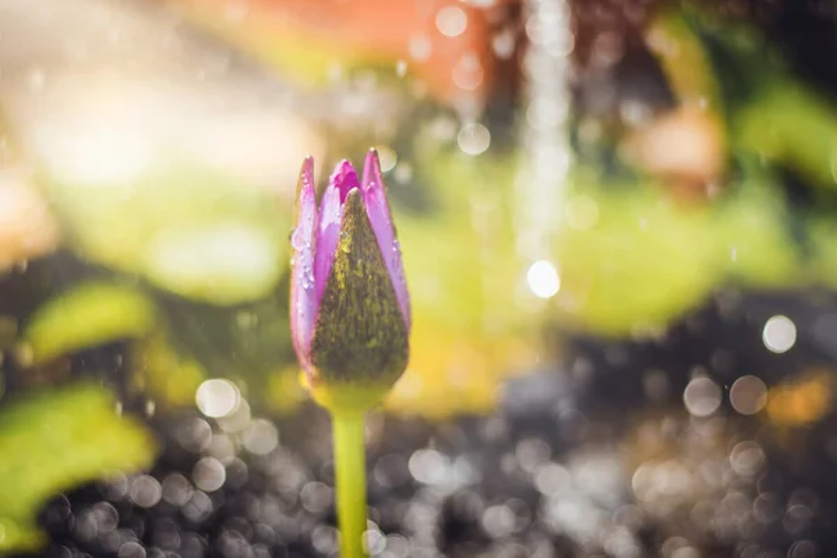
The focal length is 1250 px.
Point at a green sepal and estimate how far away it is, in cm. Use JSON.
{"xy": [357, 313], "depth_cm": 33.5}
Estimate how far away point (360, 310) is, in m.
0.335
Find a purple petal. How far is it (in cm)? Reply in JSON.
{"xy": [304, 264], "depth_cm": 33.5}
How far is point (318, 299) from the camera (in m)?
0.333
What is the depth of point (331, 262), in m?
0.332
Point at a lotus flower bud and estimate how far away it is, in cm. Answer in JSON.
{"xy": [349, 288], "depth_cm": 33.2}
